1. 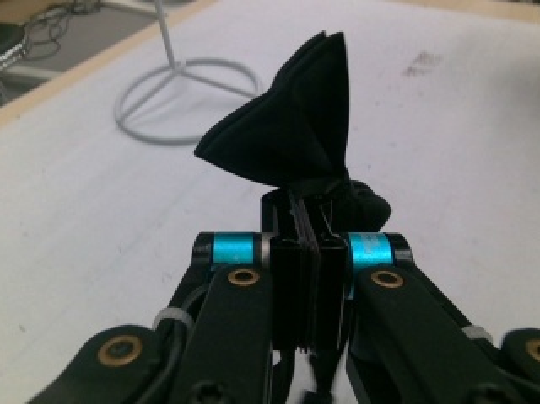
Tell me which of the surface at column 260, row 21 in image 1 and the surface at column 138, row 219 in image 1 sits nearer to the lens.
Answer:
the surface at column 138, row 219 in image 1
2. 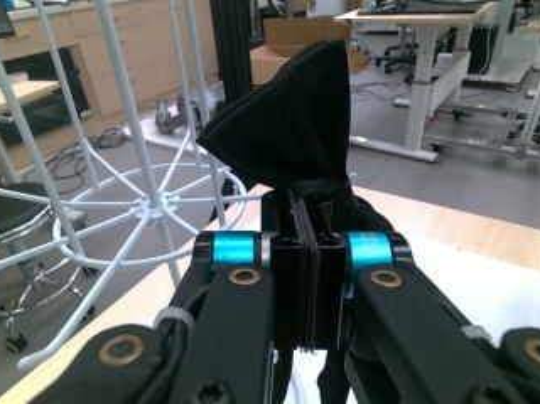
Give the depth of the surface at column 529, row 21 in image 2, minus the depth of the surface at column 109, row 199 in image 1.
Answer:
337.3 cm
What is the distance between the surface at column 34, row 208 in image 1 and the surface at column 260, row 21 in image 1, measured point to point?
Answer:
33.5 cm
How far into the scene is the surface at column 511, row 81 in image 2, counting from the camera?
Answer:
270.6 cm
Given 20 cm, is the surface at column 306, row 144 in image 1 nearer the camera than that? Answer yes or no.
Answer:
yes
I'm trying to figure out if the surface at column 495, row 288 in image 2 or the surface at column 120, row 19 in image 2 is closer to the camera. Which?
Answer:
the surface at column 495, row 288 in image 2
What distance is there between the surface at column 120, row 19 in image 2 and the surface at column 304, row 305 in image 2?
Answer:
291.3 cm
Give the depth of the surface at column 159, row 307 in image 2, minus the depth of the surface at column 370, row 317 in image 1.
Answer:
34.2 cm
